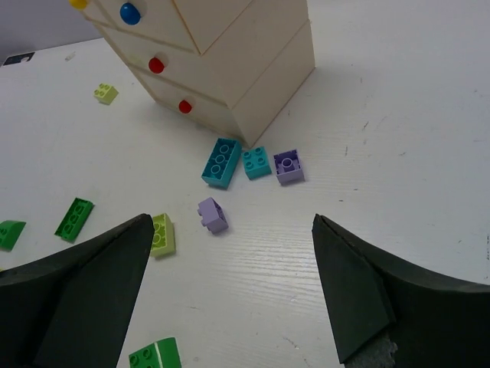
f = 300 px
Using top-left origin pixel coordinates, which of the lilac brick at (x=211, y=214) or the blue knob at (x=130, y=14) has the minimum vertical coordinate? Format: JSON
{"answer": "the blue knob"}
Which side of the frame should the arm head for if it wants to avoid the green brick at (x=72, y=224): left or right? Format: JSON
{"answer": "right"}
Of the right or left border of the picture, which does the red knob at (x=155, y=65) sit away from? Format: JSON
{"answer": "right"}
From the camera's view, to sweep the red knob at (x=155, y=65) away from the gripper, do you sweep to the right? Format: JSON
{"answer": "no"}
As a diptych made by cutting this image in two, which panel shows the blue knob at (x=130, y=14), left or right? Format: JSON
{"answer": "left"}
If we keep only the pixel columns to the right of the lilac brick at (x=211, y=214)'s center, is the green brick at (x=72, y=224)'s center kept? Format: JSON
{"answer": "no"}
